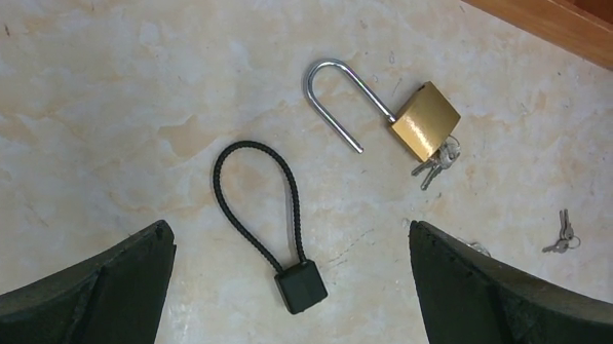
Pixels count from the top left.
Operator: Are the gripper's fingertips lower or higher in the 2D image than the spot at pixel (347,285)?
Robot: higher
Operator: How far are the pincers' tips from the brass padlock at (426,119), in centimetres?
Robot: 23.5cm
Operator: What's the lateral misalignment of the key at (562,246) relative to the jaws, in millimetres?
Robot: right 281mm
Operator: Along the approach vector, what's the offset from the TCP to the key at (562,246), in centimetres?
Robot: 13.5cm
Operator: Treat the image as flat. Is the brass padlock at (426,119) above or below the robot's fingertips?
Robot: above
